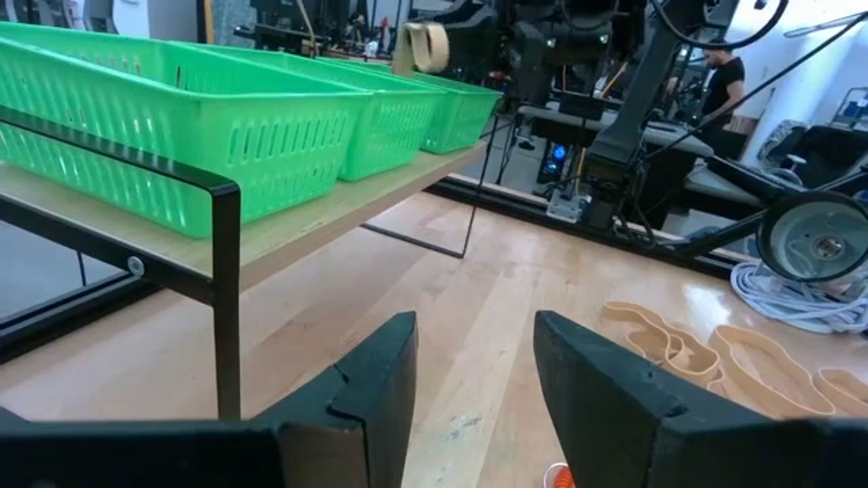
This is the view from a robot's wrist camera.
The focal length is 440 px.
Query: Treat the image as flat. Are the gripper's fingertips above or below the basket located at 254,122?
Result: below
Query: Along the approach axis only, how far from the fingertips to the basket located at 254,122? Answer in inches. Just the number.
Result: 2.7
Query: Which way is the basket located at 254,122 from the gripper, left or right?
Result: left
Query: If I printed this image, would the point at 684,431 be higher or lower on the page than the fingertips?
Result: lower
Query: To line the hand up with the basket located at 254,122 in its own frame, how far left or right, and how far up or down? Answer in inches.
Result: 3.0 to the left, 1.7 up
